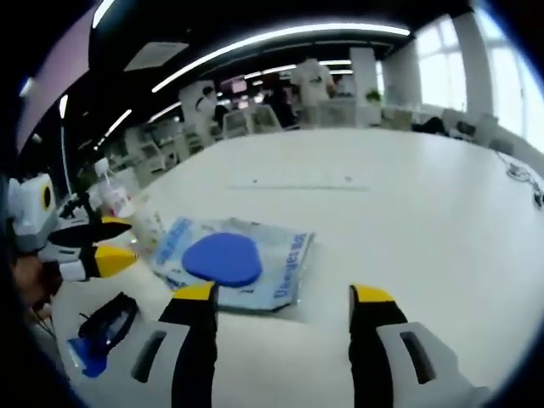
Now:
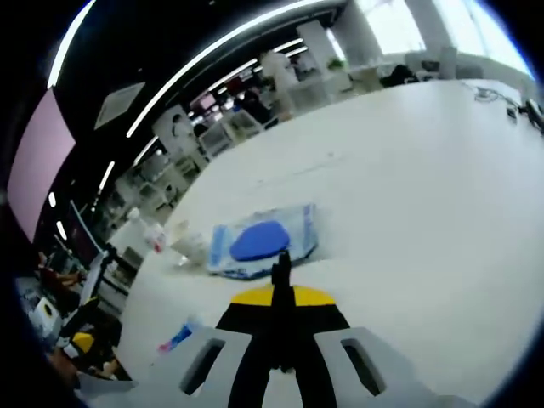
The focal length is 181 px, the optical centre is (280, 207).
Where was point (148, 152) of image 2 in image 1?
[166, 114]
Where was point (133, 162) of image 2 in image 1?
[149, 118]
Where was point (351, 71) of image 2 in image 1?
[386, 107]
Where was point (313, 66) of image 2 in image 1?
[351, 91]
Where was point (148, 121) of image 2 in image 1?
[177, 84]
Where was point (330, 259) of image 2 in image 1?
[303, 323]
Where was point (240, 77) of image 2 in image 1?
[279, 75]
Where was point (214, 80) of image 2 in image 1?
[253, 70]
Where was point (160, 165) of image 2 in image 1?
[173, 131]
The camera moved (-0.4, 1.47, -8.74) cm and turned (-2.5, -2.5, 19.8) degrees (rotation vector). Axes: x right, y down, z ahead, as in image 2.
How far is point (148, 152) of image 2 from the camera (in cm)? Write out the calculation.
Same point in image 1: (166, 114)
Lens distortion: too large to triangulate
Depth by eye ≈ 425.7 cm
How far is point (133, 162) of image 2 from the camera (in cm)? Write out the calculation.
Same point in image 1: (149, 118)
Lens distortion: too large to triangulate
Depth by eye ≈ 407.7 cm
